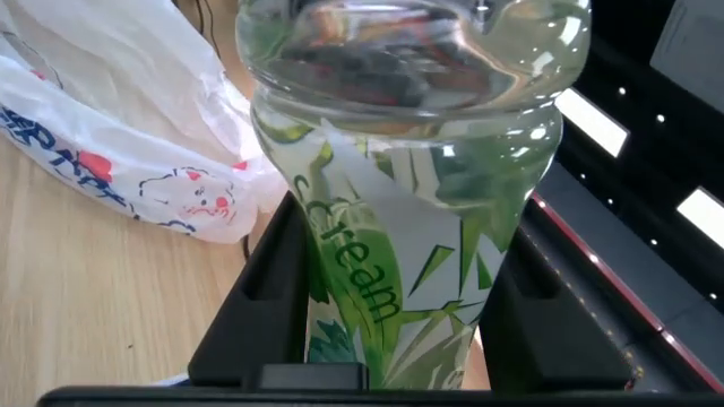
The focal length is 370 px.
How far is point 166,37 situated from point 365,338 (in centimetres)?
42.2

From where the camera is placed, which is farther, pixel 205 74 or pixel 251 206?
pixel 205 74

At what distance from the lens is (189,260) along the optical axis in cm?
31.7

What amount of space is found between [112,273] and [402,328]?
0.227 meters

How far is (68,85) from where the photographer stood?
306mm

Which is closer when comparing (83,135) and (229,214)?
(83,135)

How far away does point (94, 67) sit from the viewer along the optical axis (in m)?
0.354

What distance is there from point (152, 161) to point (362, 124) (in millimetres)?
222

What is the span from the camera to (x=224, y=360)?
65mm

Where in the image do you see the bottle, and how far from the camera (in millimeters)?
(414,182), 70 millimeters

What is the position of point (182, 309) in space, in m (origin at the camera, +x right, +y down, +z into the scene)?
(-0.132, 0.077, 0.276)

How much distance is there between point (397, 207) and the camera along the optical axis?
7.2cm

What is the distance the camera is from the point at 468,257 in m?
0.078

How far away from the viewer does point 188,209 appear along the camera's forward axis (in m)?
0.283

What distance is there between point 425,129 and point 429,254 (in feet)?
0.085

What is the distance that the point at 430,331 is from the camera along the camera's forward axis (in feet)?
0.290

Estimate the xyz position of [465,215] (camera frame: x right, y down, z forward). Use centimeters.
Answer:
(2.1, 0.2, 7.3)

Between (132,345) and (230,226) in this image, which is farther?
(230,226)
